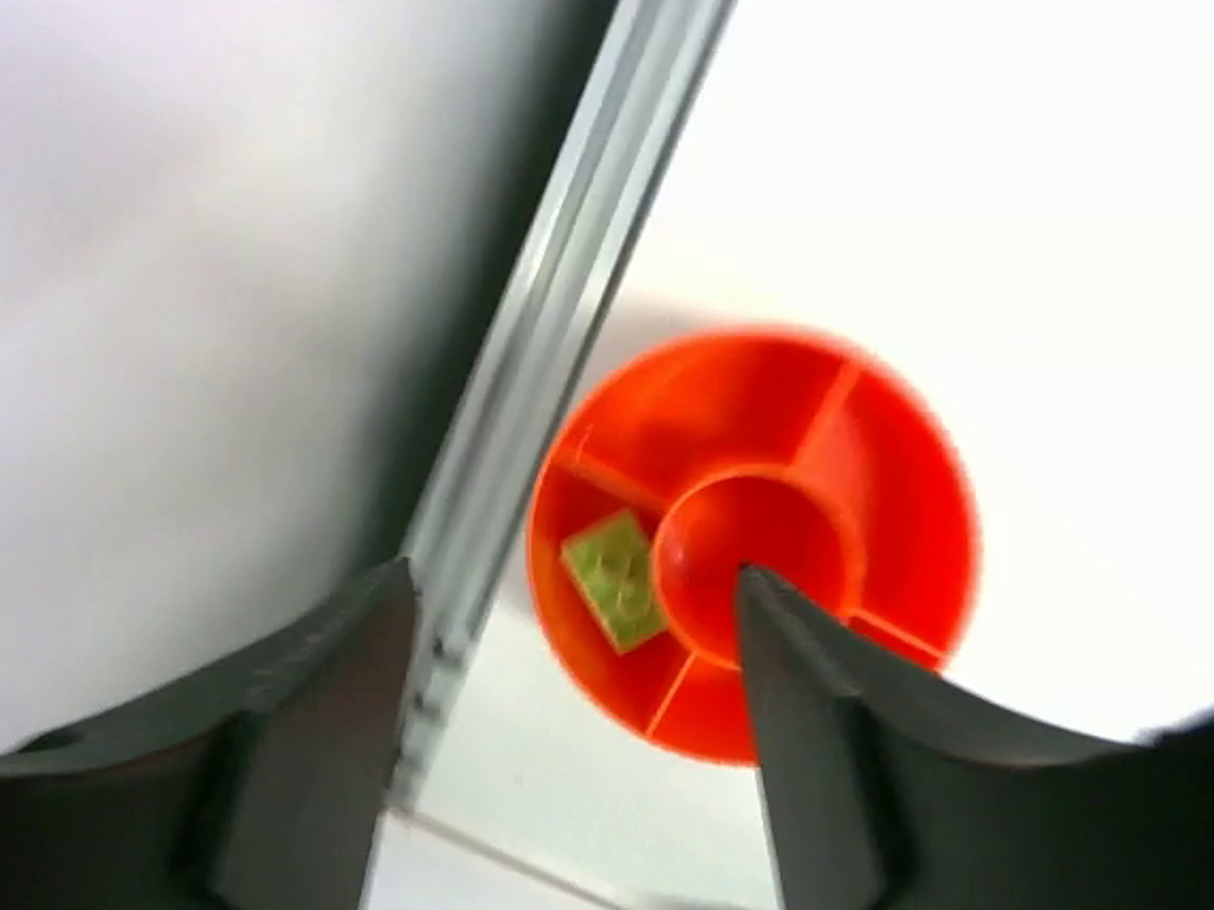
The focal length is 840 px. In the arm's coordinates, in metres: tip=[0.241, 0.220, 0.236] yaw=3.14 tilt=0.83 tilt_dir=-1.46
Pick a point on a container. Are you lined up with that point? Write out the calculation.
Container: at (889, 502)
Where the gripper would land if it went straight down: (654, 501)
Error right in the image ≈ 0.089 m
Error up in the image ≈ 0.003 m
Image right, in the arm's axes = (cos(yaw), sin(yaw)) = (cos(3.14), sin(3.14)) = (-1.000, 0.002)
Image up, in the arm's axes = (-sin(yaw), cos(yaw)) = (-0.002, -1.000)
Move = error right × image right + error up × image up = 0.089 × (-1.000, 0.002) + 0.003 × (-0.002, -1.000) = (-0.089, -0.003) m
Target = tip + move = (0.241, 0.220) + (-0.089, -0.003) = (0.152, 0.217) m
Length of the move = √((-0.089)² + (-0.003)²) = 0.089 m
Lined up (within 0.02 m)? 0.089 ≥ 0.02, so no
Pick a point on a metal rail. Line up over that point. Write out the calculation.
Metal rail: at (581, 290)
Where the gripper would land if it went straight down: (654, 501)
Error right in the image ≈ -0.035 m
Error up in the image ≈ 0.099 m
Image right, in the arm's axes = (cos(yaw), sin(yaw)) = (cos(3.14), sin(3.14)) = (-1.000, 0.002)
Image up, in the arm's axes = (-sin(yaw), cos(yaw)) = (-0.002, -1.000)
Move = error right × image right + error up × image up = -0.035 × (-1.000, 0.002) + 0.099 × (-0.002, -1.000) = (0.035, -0.099) m
Target = tip + move = (0.241, 0.220) + (0.035, -0.099) = (0.276, 0.121) m
Length of the move = √(0.035² + (-0.099)²) = 0.105 m
Already lined up (within 0.02 m)? 0.105 ≥ 0.02, so no
